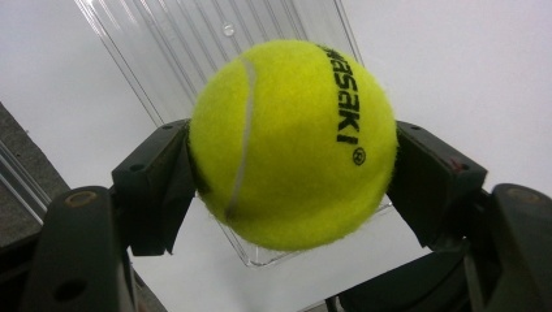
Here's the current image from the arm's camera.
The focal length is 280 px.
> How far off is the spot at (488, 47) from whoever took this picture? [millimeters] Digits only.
209
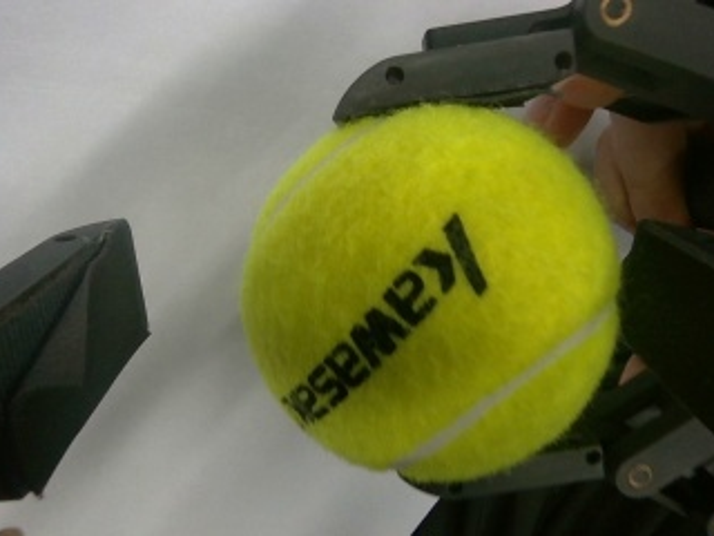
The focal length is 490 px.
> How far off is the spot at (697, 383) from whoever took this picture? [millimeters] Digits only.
66
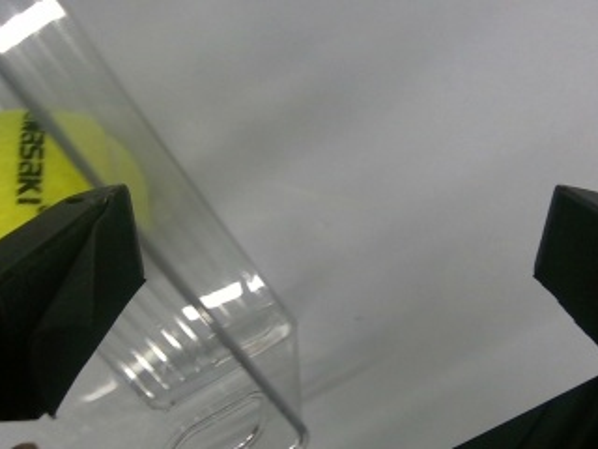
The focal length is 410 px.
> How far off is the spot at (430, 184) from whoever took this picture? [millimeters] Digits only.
191
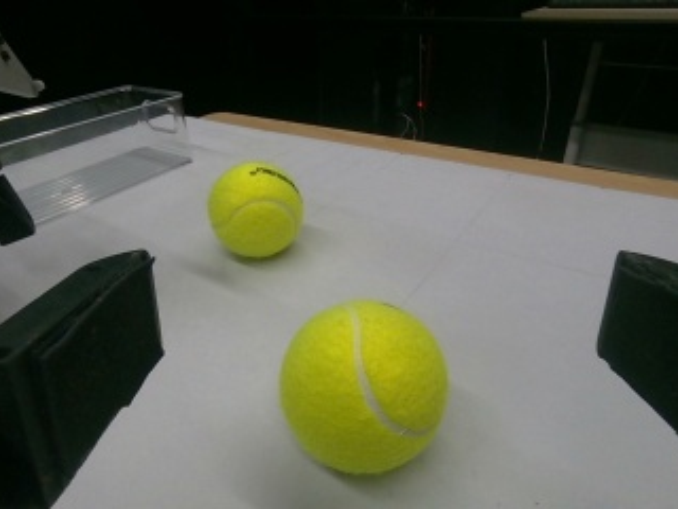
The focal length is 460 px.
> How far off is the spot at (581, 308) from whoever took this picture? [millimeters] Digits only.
269
